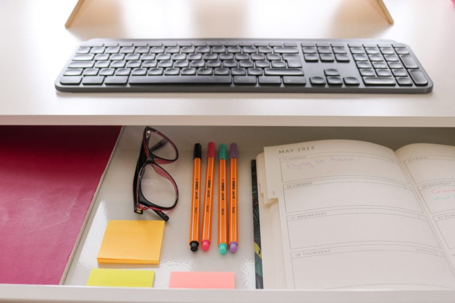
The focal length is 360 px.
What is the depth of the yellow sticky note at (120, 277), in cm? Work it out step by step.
Edge pixels: (88, 277), (154, 279)
Real size across the view ≈ 8.8 cm
Size in the image = √((154 - 88)² + (279 - 277)²) = 66 px
Depth = focal length · real size / size in the image = 360 · 8.8 / 66 = 48.0 cm
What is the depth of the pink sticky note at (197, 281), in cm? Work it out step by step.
Edge pixels: (169, 280), (235, 280)
Real size across the view ≈ 8.6 cm
Size in the image = 235 - 169 = 66 px
Depth = focal length · real size / size in the image = 360 · 8.6 / 66 = 46.9 cm
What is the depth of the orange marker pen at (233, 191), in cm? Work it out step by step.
Edge pixels: (233, 143), (233, 253)
Real size across the view ≈ 17.1 cm
Size in the image = 253 - 143 = 110 px
Depth = focal length · real size / size in the image = 360 · 17.1 / 110 = 56.0 cm
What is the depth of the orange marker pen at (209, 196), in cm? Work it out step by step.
Edge pixels: (211, 142), (205, 251)
Real size across the view ≈ 17.3 cm
Size in the image = √((211 - 205)² + (251 - 142)²) = 109 px
Depth = focal length · real size / size in the image = 360 · 17.3 / 109 = 57.1 cm
